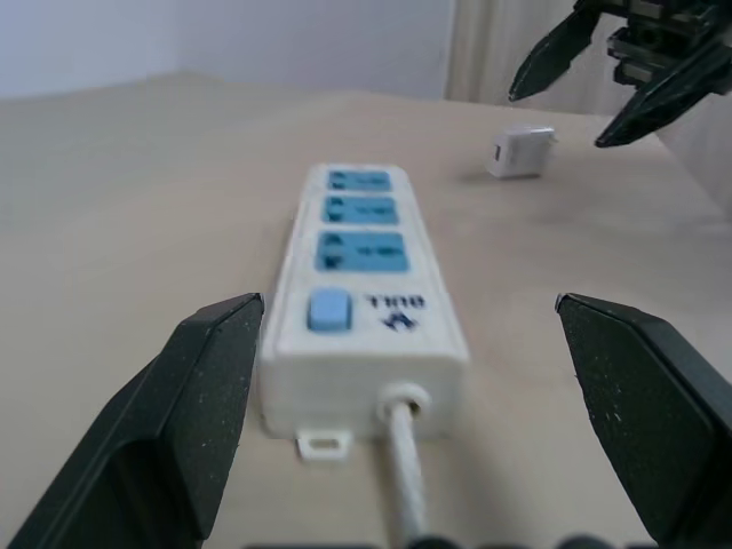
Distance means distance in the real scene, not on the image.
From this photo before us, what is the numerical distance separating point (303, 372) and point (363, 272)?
0.04 metres

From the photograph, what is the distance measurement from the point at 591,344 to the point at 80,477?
88 mm

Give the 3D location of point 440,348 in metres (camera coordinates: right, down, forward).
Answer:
(0.020, 0.019, 0.121)

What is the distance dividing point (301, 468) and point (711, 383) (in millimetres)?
98

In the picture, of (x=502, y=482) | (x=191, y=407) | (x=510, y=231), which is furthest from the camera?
(x=510, y=231)

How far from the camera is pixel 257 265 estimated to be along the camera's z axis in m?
0.22

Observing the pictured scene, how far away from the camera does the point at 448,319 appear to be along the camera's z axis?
13.3 centimetres

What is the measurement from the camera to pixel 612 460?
80mm

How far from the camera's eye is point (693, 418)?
2.40 inches

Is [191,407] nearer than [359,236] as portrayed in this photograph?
Yes

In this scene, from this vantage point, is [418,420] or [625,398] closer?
[625,398]

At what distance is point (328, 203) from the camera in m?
0.20

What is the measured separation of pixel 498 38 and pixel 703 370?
1.26 meters

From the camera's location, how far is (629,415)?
0.07 meters

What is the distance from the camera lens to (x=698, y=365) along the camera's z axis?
67mm

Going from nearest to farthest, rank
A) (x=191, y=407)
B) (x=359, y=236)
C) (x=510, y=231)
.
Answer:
1. (x=191, y=407)
2. (x=359, y=236)
3. (x=510, y=231)

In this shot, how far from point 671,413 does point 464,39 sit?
127.2cm

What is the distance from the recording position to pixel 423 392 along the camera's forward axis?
126 millimetres

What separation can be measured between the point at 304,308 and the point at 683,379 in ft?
0.31

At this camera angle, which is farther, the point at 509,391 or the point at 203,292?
the point at 203,292

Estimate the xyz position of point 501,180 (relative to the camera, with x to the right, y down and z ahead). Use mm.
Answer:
(103, -74, 343)

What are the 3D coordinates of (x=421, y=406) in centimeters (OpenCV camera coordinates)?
(1.6, 3.7, 12.8)

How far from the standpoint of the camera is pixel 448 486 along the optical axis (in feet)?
0.40
